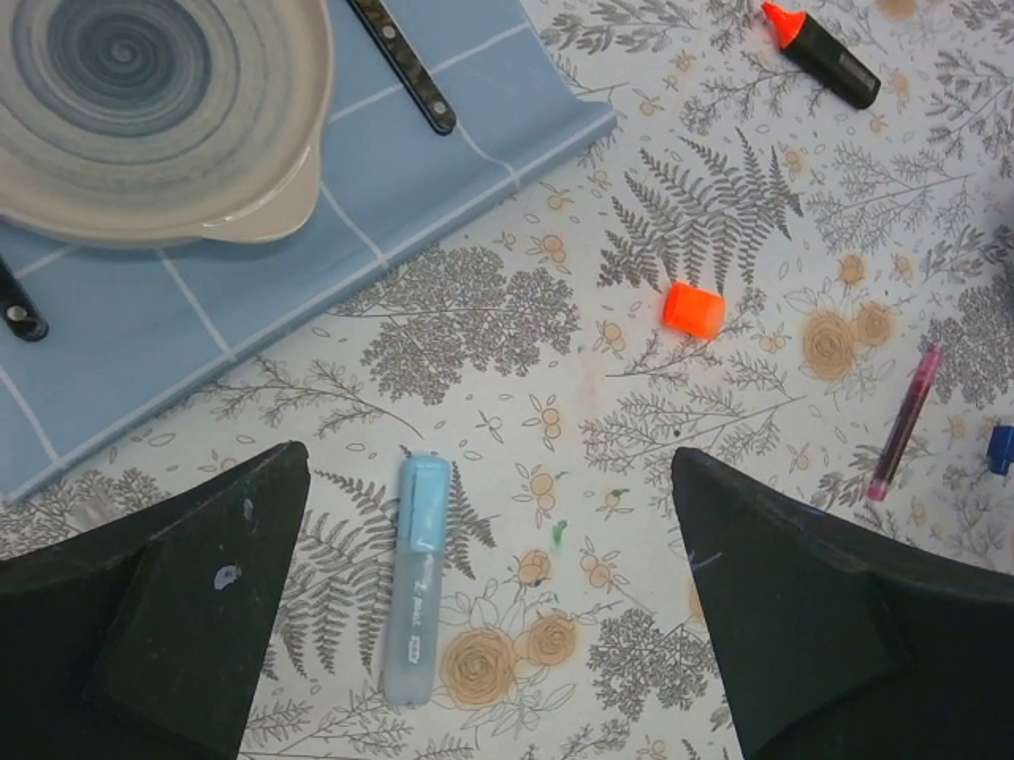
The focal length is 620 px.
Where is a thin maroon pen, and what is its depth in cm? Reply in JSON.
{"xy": [924, 379], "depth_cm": 40.7}
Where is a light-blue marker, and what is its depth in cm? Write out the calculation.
Position in the image: (409, 657)
Edge pixels: (405, 704), (429, 457)
Apparent size = √((429 − 405)² + (704 − 457)²) = 248 px
True size ≈ 11.7 cm
Depth = focal length × true size ÷ apparent size = 620 × 11.7 ÷ 248 = 29.2 cm
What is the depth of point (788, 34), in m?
0.388
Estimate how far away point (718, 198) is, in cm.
37.9
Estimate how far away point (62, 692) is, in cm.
6.7
